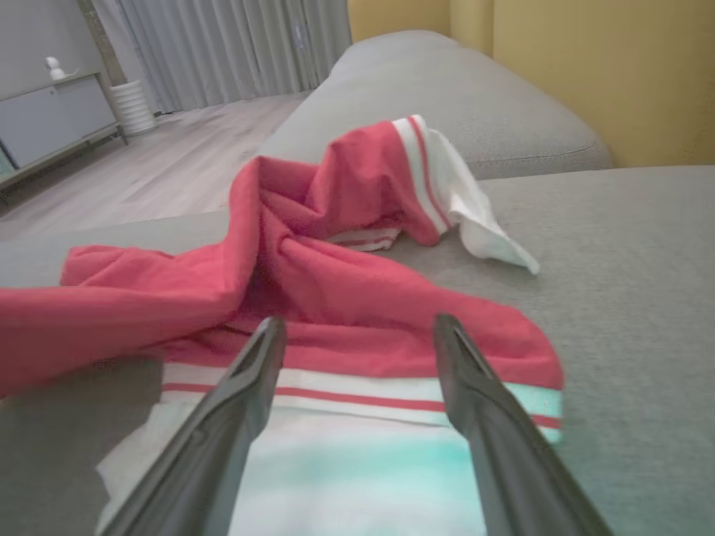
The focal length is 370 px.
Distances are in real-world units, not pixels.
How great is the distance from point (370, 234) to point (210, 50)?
3.749 m

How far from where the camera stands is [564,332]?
0.535 feet

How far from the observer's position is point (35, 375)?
0.158m

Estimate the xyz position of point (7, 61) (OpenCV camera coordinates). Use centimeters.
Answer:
(-209.2, -124.3, 216.8)

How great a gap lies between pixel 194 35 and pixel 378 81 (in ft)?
10.269

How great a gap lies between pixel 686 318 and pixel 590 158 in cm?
39.1

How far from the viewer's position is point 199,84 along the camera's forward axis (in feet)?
11.144

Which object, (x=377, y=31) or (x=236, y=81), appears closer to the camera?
(x=377, y=31)

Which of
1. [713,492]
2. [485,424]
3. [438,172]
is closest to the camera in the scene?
[485,424]

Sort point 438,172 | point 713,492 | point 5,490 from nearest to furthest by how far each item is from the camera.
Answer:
point 713,492 < point 5,490 < point 438,172

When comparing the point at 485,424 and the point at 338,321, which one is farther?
the point at 338,321

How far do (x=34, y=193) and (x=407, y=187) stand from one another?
8.571 feet

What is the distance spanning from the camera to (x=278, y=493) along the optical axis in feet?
0.388

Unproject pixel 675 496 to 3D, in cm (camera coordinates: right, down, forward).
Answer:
(10.0, 7.1, 10.6)

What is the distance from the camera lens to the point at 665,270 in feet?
0.626

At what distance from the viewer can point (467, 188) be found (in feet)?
0.680

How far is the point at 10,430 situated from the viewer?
0.162 metres

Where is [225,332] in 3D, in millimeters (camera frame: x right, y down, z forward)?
(-65, 32, 178)

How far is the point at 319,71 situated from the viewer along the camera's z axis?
3288mm

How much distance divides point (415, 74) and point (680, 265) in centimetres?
80.2

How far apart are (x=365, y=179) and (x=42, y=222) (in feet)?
6.543

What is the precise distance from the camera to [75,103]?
2266 millimetres

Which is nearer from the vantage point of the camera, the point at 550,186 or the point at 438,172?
the point at 438,172
